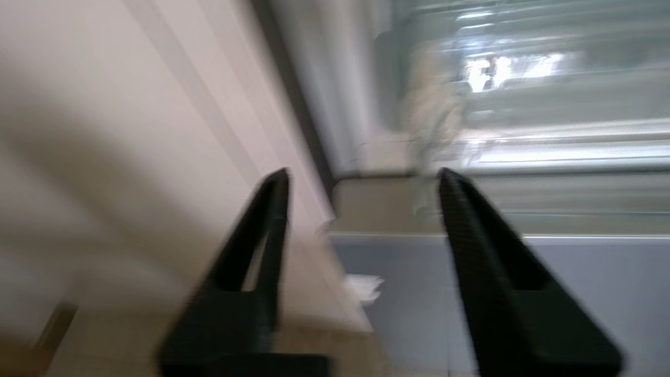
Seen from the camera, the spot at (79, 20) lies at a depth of 29.7 centimeters.
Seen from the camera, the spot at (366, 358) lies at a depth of 97.4 centimeters.
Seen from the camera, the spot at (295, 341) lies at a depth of 103.7 centimeters.
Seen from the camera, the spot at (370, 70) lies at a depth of 30.6 centimeters.
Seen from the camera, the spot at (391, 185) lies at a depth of 36.3 centimeters.
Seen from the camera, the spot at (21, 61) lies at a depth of 33.7 centimeters.
